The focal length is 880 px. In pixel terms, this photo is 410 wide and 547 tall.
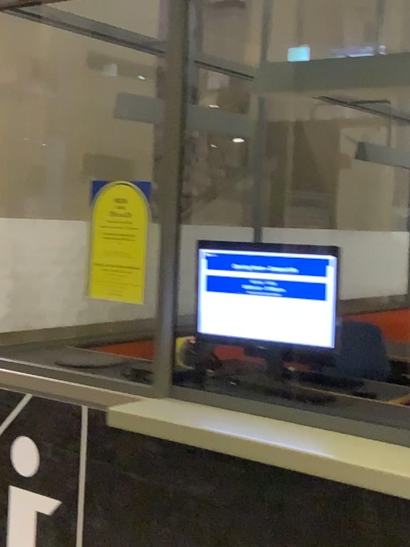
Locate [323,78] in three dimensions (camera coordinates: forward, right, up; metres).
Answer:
(2.93, 0.40, 0.66)

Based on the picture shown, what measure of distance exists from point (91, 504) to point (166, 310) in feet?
2.48

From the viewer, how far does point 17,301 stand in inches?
159

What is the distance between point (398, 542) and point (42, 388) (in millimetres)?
1431

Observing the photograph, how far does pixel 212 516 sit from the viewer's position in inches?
110

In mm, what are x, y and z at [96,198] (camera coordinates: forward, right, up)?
(3156, -386, 268)

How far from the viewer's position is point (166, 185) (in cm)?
291

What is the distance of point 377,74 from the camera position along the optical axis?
278cm

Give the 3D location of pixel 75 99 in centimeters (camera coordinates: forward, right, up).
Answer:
(454, -67, 90)

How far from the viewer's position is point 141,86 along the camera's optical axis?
4521 mm

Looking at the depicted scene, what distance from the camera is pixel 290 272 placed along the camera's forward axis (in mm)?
2920

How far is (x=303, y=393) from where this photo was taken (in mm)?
2898

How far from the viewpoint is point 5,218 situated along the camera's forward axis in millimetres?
3964

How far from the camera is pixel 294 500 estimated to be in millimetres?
2604
